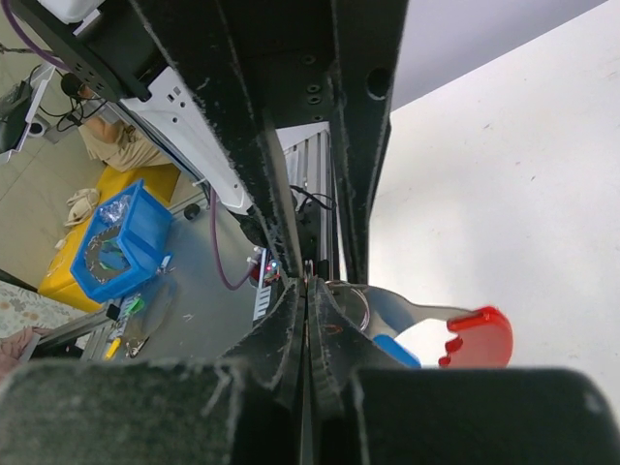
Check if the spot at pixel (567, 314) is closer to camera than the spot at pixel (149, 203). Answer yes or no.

Yes.

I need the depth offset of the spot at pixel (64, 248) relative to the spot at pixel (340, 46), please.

255.5 centimeters.

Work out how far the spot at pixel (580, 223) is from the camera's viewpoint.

43.9 centimeters.

